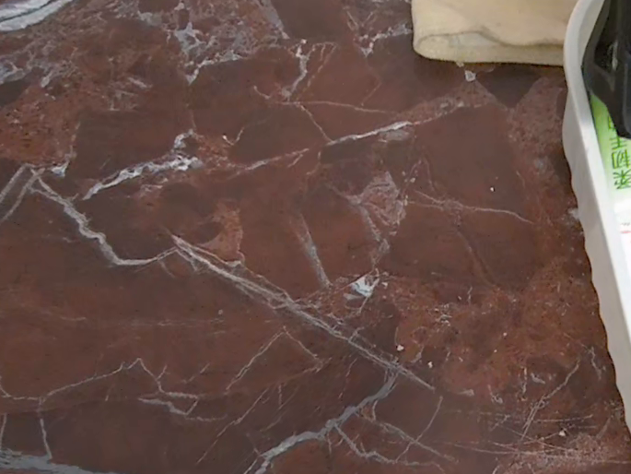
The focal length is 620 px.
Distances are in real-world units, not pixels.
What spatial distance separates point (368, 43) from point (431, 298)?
136 millimetres

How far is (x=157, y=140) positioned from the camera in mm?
341

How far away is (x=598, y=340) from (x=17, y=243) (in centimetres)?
27.1

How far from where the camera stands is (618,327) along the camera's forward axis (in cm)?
22.5

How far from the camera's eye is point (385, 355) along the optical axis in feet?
0.909

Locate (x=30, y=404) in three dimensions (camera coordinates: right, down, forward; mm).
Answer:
(-117, 70, 298)

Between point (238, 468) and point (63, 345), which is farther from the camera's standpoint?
point (63, 345)

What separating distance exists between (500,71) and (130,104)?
18.6 cm

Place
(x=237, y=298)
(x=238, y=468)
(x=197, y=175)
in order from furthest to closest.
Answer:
(x=197, y=175) > (x=237, y=298) > (x=238, y=468)

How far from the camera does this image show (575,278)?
27.4 centimetres

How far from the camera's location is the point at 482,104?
320mm

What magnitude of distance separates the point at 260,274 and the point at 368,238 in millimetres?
52

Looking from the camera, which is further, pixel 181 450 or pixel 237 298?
pixel 237 298

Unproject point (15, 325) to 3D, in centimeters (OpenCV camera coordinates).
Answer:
(-12.7, 4.0, 31.4)

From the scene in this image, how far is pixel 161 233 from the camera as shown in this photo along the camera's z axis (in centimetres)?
32.0

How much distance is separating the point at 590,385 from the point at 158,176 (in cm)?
22.5

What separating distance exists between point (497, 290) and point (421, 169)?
0.069 meters

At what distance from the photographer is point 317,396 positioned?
0.904ft

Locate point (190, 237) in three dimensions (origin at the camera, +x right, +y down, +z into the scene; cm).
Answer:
(-5.4, 0.3, 31.7)

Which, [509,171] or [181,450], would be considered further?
[509,171]

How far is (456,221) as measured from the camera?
0.973ft

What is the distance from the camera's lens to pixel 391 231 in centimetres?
30.1

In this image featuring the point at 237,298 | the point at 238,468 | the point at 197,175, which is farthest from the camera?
the point at 197,175
